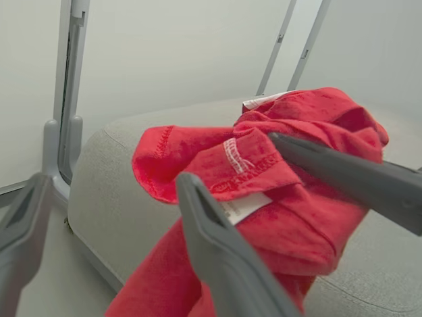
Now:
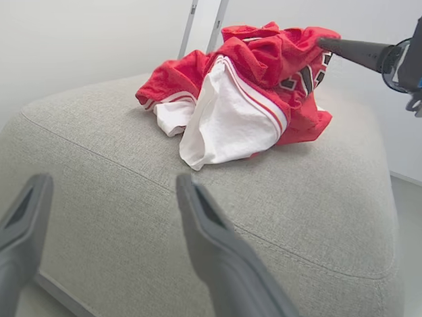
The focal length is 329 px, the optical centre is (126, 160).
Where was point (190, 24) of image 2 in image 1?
[276, 52]
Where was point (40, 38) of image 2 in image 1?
[127, 65]
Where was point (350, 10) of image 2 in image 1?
out of view
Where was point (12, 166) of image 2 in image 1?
[91, 172]
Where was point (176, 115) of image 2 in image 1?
hidden
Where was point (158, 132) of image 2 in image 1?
hidden
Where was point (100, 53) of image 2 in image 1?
[180, 78]
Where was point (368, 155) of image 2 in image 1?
out of view
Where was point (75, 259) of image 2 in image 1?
[132, 255]
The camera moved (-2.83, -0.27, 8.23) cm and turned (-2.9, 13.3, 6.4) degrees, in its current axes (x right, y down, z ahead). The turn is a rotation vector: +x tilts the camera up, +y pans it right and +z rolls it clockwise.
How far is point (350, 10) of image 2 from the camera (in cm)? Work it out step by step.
Match in image 1: out of view, so can't triangulate
Depth ≈ 116.3 cm
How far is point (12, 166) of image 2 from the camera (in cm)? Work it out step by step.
Match in image 1: (91, 172)
Lens distortion: small
Without the rotation = (91, 172) rotated by (2.9, -13.3, -6.4) degrees = (11, 164)
Disparity in y = 164 - 166 = -2 px, too small to triangulate
Depth ≈ 47.7 cm
